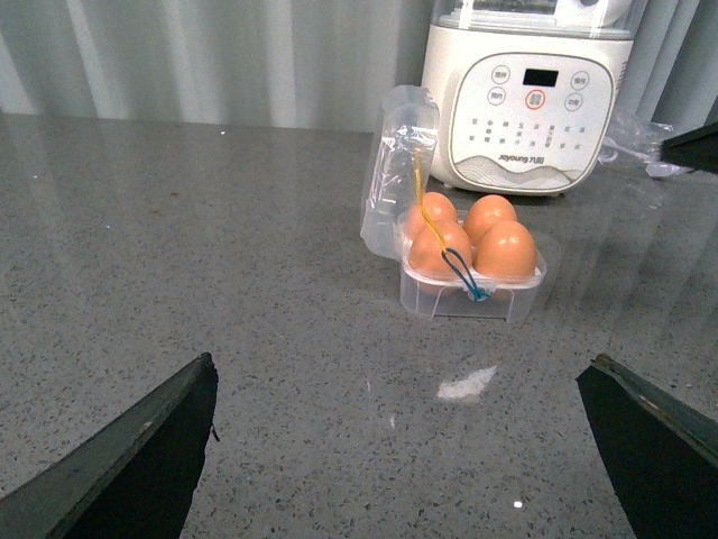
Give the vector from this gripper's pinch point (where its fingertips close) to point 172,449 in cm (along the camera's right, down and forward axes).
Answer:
(-4.2, 1.0, -2.2)

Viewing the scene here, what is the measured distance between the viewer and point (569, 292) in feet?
1.19

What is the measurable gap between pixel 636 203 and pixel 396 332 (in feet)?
1.32

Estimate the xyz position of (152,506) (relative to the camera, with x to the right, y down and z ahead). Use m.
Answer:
(-0.034, 0.038, 0.074)

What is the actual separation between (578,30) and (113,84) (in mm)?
688

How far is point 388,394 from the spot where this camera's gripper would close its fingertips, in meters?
0.17

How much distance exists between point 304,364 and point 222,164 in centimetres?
39.3

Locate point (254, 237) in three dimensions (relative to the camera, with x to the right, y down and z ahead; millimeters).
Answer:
(-97, -36, 414)

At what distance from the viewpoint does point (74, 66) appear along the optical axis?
0.72m

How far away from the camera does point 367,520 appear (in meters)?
0.20

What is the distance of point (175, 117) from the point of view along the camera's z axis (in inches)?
29.66

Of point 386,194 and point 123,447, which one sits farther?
point 386,194

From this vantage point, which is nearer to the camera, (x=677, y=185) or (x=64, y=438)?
(x=64, y=438)

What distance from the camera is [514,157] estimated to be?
467 mm

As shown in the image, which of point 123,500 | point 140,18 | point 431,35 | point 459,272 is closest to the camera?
point 123,500

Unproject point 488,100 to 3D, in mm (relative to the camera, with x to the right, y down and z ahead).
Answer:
(129, -174, 441)

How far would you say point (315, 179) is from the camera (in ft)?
1.80

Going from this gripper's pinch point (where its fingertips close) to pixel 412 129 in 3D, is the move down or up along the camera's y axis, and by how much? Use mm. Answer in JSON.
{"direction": "up", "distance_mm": 109}

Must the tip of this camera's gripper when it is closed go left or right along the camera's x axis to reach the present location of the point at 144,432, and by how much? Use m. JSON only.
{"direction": "left", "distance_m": 0.044}

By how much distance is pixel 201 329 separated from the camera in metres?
0.30

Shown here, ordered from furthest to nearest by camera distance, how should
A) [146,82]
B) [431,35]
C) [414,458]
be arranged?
[146,82], [431,35], [414,458]

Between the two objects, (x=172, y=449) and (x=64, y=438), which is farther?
(x=64, y=438)

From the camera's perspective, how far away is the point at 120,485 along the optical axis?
65 millimetres

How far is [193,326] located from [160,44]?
590mm

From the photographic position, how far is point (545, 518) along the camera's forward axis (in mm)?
201

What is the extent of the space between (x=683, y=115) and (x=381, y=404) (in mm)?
736

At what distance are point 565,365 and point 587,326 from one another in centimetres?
5.4
